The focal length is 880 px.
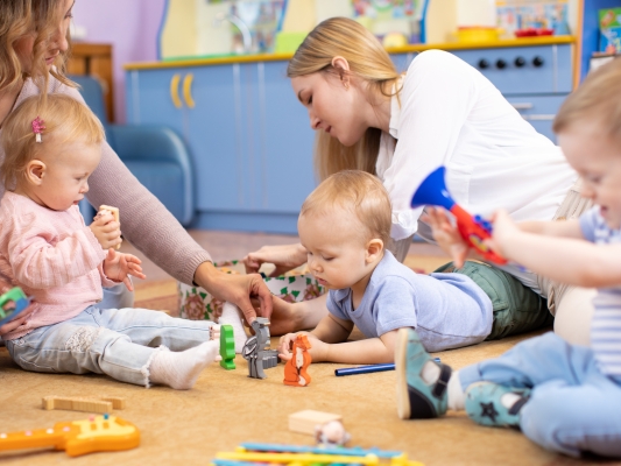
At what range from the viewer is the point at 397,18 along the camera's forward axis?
3589mm

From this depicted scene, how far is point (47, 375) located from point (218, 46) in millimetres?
3014

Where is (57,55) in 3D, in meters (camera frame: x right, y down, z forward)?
(-0.44, -0.31, 1.53)

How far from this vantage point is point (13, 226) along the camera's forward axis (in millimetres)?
1402

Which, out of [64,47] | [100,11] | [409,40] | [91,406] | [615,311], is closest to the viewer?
[615,311]

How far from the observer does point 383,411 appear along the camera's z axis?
1.21m

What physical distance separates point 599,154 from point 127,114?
345 centimetres

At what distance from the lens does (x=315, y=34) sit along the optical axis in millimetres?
1746

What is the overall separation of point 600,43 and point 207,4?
200cm

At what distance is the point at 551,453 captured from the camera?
1034 millimetres

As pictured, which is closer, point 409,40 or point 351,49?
point 351,49

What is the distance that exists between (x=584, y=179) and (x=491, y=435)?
1.11 feet

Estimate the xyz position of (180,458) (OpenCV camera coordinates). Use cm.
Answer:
(-15, 27, 104)

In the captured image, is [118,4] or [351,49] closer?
[351,49]

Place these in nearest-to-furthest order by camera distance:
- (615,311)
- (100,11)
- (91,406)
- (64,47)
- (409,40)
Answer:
(615,311)
(91,406)
(64,47)
(409,40)
(100,11)

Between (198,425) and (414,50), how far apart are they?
2.31 metres

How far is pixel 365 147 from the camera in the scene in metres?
1.85

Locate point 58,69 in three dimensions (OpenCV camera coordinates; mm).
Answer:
(-466, -303, 1627)

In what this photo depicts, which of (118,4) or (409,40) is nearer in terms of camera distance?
(409,40)

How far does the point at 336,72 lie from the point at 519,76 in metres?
1.46

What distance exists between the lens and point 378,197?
57.6 inches

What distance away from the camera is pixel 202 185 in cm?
392

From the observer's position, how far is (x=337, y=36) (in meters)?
1.72
